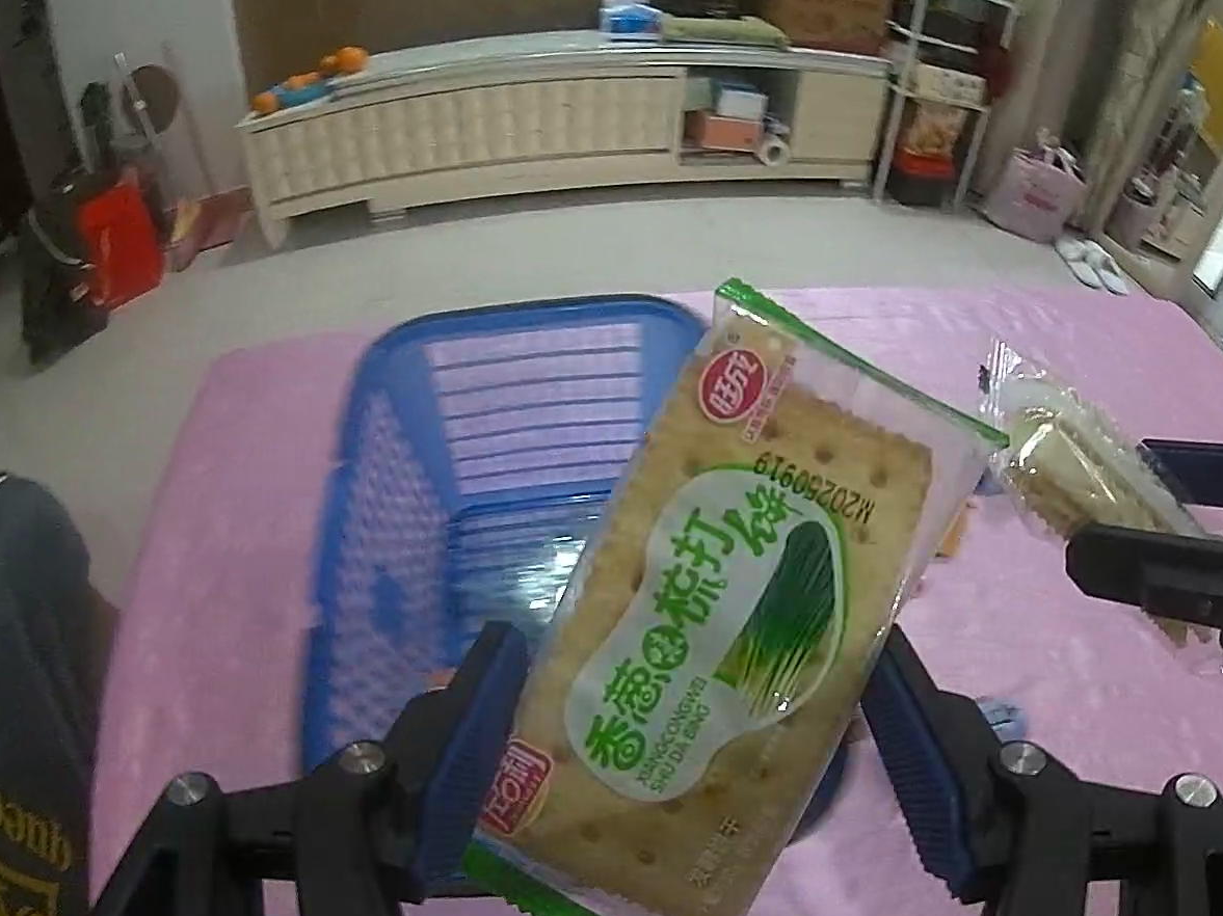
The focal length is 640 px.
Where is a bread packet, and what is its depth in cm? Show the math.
Location: (790, 491)
Edge pixels: (577, 569), (850, 716)
Size in the image = sqrt((850 - 577)**2 + (716 - 569)**2) = 310 px
Real size ~ 5.3 cm
Distance = focal length * real size / size in the image = 640 * 5.3 / 310 = 10.9 cm
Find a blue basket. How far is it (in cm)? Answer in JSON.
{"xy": [489, 430], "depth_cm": 34.8}
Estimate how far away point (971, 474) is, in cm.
11.3
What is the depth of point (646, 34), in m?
1.30
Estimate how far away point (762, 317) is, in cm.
12.0
